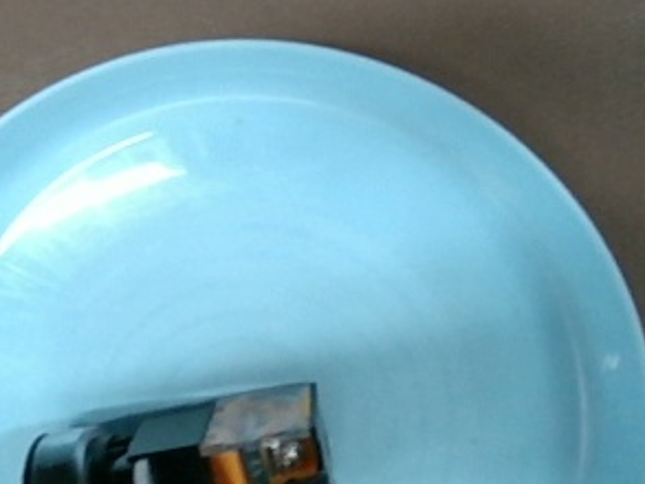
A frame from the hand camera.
Measured from the camera, the spot at pixel (399, 97) is 185 mm away.
A straight line from the spot at pixel (604, 265) to the spot at pixel (399, 97) would be 57 mm long.
Looking through the camera, the spot at pixel (588, 447) is about 202 mm away.
Going straight from the spot at pixel (599, 249) to the spot at pixel (604, 399) covers 36 mm.
distance from the spot at pixel (509, 295) to the spot at pixel (172, 427) is roughly 82 mm
Along the camera's viewing axis, the spot at pixel (599, 249) is 187 mm out.
The camera is separated from the spot at pixel (509, 295) by 199 mm.
